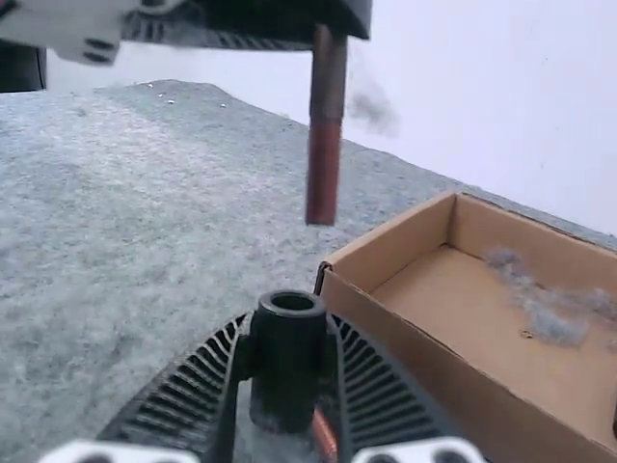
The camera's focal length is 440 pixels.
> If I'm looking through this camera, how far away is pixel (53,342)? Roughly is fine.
approximately 21cm
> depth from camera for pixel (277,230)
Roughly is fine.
approximately 33cm
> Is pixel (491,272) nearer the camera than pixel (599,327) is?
no
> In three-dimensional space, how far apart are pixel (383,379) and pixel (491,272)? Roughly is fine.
approximately 24cm
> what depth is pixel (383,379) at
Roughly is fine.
approximately 10cm
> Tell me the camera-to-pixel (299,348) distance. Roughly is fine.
approximately 12cm
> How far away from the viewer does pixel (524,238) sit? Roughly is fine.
approximately 29cm
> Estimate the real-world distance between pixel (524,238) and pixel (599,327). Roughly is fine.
approximately 7cm
